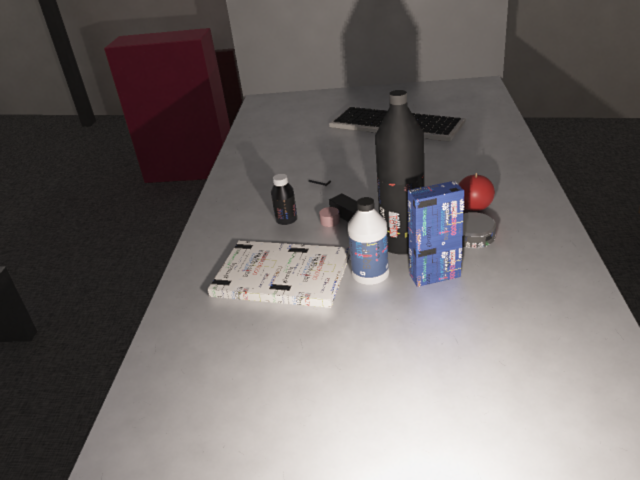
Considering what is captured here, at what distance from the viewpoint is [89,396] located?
1953 millimetres

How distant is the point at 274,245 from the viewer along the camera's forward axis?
1.198m

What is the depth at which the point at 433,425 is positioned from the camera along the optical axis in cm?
81.9

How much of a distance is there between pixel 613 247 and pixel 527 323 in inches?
62.66

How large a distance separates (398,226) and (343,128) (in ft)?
2.098

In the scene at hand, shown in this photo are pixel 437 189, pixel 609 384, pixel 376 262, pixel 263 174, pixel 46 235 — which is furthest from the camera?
pixel 46 235

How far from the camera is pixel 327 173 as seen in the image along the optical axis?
1473 millimetres

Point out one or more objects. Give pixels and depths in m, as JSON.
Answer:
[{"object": "bottle", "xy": [283, 200], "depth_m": 1.258}, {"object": "keyboard", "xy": [374, 117], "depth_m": 1.692}]

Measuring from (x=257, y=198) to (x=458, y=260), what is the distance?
21.32 inches

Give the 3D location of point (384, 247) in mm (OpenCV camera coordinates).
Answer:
(115, 13, 1061)

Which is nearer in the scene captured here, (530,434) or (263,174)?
(530,434)

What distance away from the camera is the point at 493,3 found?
5.889 ft

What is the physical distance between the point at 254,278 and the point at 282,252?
0.092m

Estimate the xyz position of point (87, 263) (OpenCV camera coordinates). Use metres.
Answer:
(-1.026, 0.104, 2.616)

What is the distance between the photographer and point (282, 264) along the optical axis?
1.140 metres

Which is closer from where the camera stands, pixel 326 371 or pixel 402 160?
pixel 326 371

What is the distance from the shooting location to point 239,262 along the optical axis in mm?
1160

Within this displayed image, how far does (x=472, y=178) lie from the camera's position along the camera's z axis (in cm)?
123.1
